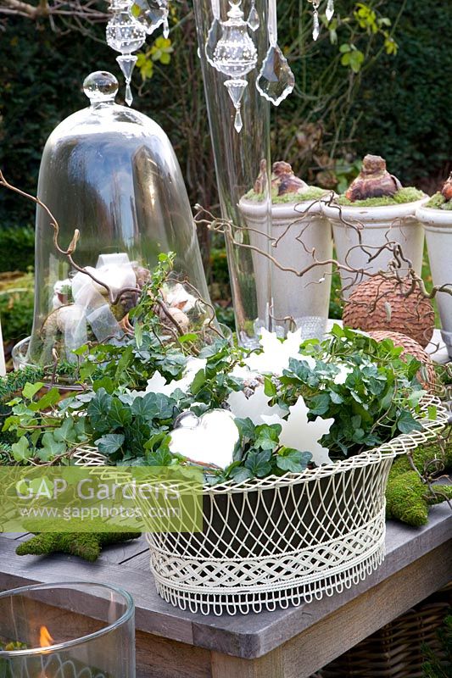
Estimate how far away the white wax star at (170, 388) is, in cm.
181.3
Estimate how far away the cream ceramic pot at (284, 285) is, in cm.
251.5
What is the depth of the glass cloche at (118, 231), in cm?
236.4
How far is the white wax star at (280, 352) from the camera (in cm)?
181.1
